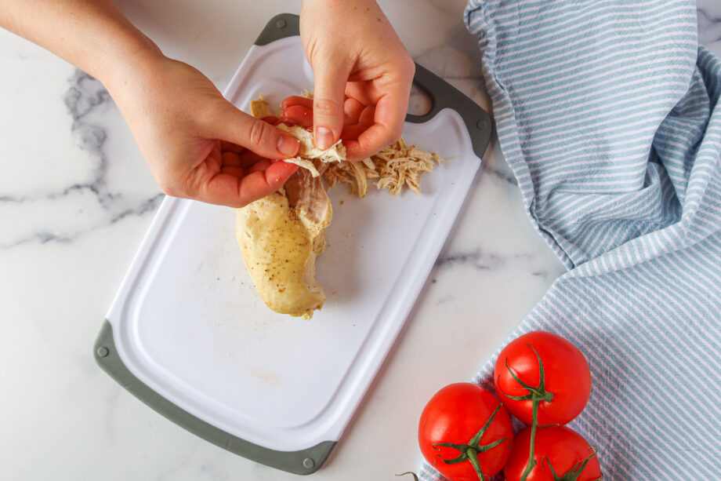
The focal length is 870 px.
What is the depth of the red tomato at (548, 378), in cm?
64.6
